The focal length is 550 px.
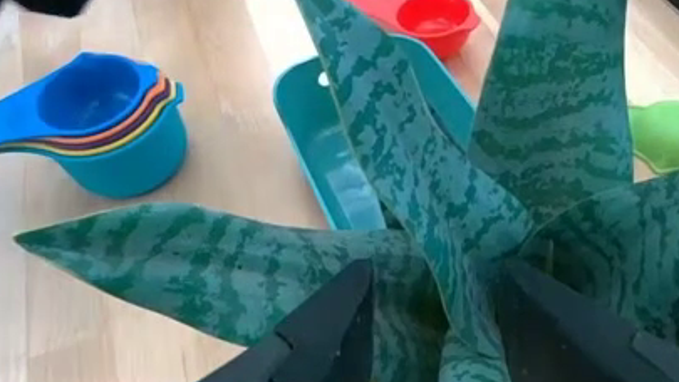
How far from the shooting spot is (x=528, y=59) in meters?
0.144

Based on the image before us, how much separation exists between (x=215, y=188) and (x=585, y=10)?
272 millimetres

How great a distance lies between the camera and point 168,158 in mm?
357

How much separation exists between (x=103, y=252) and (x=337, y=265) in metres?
0.057

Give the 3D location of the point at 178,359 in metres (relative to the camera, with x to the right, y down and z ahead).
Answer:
(-0.085, 0.090, 0.299)

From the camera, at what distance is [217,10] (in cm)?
46.9

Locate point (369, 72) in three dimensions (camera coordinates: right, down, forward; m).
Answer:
(0.006, -0.023, 0.106)

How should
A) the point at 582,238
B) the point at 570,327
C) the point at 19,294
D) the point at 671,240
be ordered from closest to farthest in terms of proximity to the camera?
the point at 570,327 < the point at 671,240 < the point at 582,238 < the point at 19,294

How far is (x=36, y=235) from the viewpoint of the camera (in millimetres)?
108

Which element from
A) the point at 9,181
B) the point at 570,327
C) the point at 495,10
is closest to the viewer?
the point at 570,327

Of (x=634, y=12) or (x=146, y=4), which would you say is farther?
(x=146, y=4)

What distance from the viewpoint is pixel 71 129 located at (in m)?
0.334

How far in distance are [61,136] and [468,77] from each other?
27.1cm

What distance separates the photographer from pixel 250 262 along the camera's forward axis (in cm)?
13.0

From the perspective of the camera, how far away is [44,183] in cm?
38.3

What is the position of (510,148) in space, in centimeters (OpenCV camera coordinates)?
(5.1, -1.3, 15.6)

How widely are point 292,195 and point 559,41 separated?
0.233 meters

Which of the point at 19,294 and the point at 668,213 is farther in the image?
the point at 19,294

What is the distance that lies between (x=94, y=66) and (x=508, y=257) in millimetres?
301

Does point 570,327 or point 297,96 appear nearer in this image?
point 570,327

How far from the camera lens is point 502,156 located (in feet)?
0.517

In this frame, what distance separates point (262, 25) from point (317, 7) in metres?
0.367

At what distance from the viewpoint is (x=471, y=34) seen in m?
0.425
